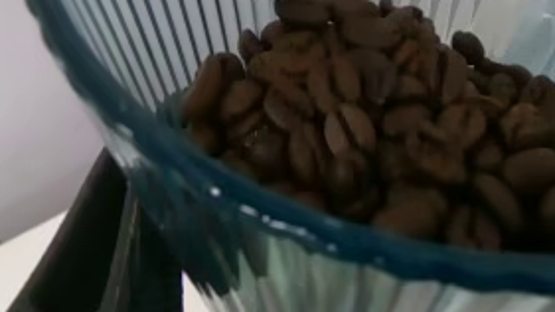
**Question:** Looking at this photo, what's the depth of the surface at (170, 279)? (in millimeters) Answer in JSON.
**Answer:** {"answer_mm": 95}

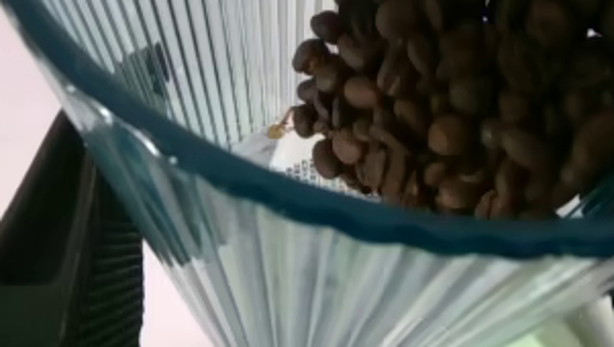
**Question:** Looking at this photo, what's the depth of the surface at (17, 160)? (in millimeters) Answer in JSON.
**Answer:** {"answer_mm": 428}

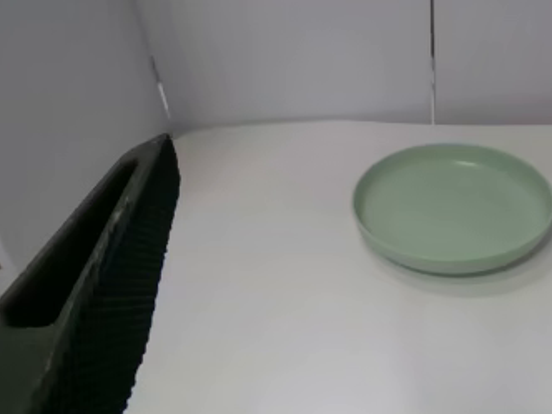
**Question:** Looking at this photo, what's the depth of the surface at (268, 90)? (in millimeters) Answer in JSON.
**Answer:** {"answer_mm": 798}

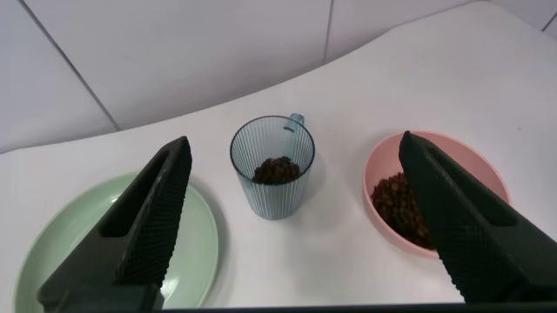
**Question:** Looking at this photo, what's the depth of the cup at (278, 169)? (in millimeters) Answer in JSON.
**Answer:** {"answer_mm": 335}

